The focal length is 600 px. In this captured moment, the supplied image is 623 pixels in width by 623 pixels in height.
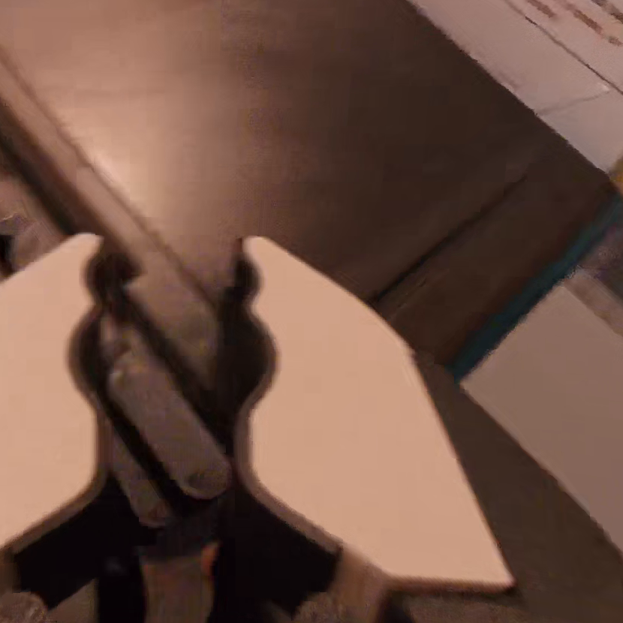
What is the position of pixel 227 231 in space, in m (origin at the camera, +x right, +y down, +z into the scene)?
(-0.023, -0.021, 0.157)

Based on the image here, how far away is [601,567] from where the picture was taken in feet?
0.25

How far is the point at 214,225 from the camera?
0.512 ft

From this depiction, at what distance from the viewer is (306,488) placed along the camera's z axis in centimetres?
7.6

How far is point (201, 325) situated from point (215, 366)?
1.1cm

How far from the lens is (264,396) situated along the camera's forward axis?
0.285ft

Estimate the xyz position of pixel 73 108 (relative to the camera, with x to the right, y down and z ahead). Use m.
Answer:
(-0.066, -0.056, 0.154)

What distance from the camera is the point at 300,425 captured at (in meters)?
0.08

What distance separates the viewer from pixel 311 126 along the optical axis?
18.4 centimetres

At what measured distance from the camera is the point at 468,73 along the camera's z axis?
22.3cm

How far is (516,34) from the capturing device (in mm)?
287

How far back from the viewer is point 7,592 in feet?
0.20

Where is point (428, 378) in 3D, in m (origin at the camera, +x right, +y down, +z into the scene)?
(0.016, 0.010, 0.096)
